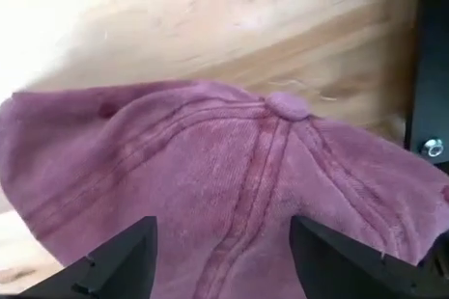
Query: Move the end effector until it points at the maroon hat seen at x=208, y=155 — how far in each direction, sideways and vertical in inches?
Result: Left 0.3 in, up 0.8 in.
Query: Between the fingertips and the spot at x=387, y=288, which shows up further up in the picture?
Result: The fingertips.
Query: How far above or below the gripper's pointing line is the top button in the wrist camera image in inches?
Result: Up 1.5 in.
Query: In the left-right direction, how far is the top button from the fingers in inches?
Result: Right 1.0 in.
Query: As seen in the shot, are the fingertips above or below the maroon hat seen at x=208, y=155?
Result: Below.
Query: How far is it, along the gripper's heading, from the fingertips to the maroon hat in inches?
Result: 0.8 in.
